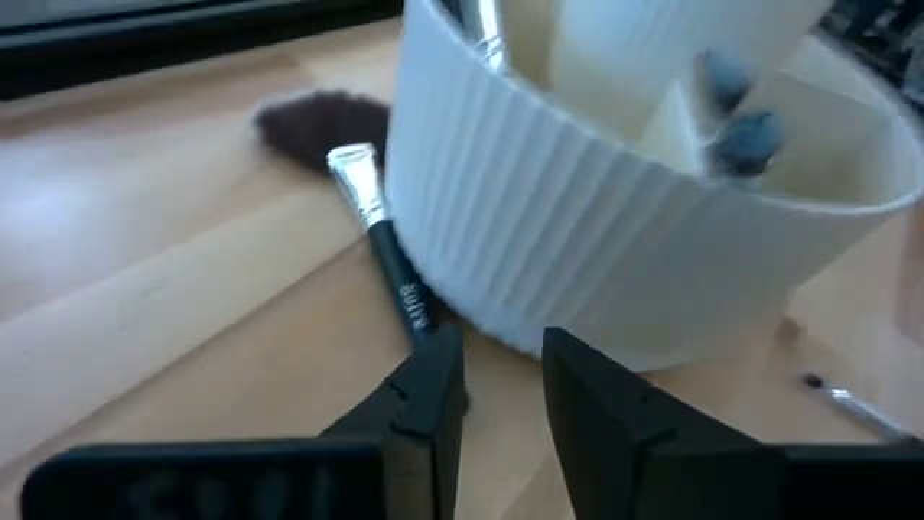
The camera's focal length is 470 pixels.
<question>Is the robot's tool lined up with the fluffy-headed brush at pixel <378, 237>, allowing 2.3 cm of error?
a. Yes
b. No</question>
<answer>b</answer>
